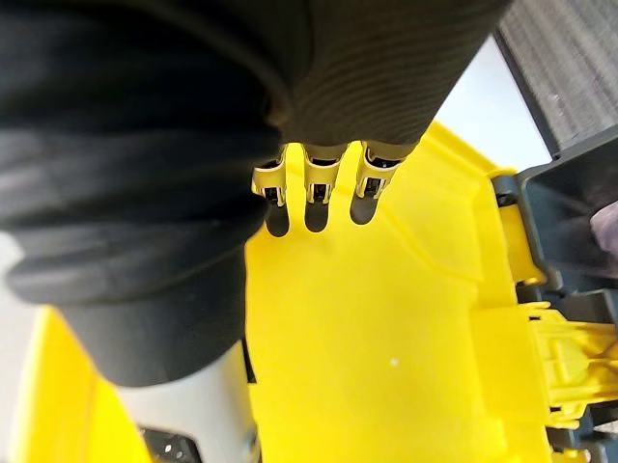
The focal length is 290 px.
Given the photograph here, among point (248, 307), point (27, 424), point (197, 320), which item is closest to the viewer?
point (197, 320)

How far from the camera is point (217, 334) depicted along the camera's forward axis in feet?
0.21

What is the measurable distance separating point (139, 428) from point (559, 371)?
0.926 feet

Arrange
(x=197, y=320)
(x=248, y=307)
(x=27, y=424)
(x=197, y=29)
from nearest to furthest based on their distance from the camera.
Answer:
(x=197, y=29) < (x=197, y=320) < (x=27, y=424) < (x=248, y=307)

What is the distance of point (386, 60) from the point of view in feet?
0.20

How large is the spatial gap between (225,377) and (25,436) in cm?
11.4

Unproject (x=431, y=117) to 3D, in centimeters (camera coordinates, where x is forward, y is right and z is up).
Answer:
(8.5, 3.8, 3.7)

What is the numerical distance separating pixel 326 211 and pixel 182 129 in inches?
5.02

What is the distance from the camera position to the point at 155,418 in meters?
0.07

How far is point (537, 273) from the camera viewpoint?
0.845 feet

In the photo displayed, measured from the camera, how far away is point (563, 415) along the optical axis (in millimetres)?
212

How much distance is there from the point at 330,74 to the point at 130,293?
0.196ft

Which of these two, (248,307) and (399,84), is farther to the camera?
(248,307)

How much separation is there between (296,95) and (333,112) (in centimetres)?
1.2

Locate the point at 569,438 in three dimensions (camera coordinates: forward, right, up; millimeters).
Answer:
(217, 203, -148)

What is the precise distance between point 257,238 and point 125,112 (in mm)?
151

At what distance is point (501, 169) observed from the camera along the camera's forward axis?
0.30 meters

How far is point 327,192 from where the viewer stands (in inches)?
6.11

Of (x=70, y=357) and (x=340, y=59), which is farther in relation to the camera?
(x=70, y=357)

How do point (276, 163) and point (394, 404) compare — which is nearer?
point (276, 163)

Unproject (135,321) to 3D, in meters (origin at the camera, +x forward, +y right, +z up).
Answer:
(0.056, -0.031, -0.015)

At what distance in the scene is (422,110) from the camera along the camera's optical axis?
7.9cm

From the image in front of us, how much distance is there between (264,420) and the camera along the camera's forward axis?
16.4 cm
